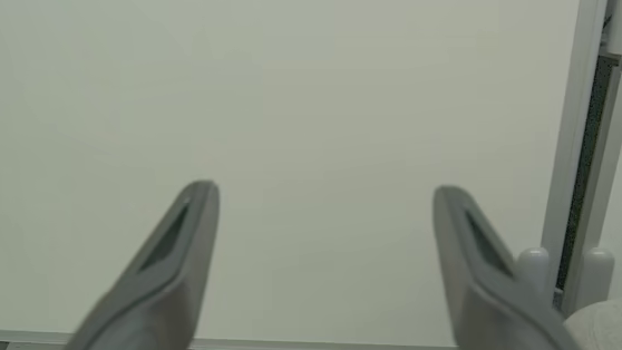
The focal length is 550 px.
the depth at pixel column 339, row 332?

770 mm from the camera.

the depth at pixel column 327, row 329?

768 mm from the camera.

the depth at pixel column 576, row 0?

576 mm from the camera.

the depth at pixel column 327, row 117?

649 mm from the camera.

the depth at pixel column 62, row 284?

774 mm from the camera.

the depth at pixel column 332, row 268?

729 mm from the camera.

